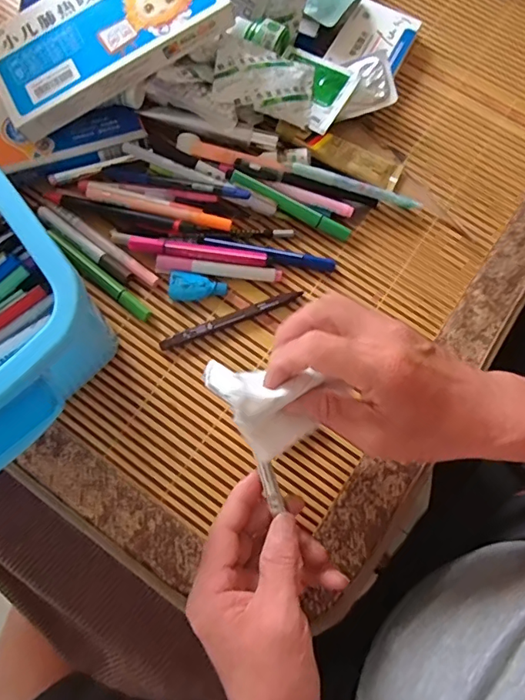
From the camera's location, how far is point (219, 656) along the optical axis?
0.314 meters

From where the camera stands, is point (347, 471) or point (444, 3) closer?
point (347, 471)

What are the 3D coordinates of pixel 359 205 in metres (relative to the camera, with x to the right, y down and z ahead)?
(0.094, -0.141, 0.477)

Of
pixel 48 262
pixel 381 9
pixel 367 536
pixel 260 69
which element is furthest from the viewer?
pixel 381 9

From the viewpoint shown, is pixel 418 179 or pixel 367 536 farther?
pixel 418 179

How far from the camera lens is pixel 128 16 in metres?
0.416

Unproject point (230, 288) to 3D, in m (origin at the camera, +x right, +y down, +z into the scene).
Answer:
(-0.029, -0.057, 0.451)

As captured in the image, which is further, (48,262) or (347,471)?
(347,471)

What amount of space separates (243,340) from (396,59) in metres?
0.336

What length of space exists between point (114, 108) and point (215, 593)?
417 mm

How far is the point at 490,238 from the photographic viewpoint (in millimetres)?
469

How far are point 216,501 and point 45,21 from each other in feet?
1.443

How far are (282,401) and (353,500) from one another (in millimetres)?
134

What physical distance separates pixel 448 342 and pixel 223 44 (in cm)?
34.3

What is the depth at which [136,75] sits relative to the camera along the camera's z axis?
0.424 metres

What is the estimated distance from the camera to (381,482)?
41.1 cm

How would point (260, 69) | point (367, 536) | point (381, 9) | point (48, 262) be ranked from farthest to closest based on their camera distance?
1. point (381, 9)
2. point (260, 69)
3. point (367, 536)
4. point (48, 262)

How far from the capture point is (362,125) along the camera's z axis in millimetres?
494

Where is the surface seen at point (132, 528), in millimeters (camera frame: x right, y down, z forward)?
(-105, 145, 406)

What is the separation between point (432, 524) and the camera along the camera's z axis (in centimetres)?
53.3

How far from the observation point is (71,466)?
41.9cm

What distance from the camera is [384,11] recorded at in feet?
1.673

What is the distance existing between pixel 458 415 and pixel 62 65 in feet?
1.383
